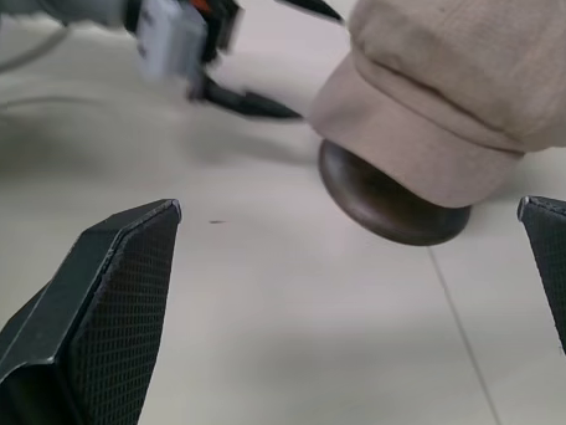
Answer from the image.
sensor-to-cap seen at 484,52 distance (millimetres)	297
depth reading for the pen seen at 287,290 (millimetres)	not visible
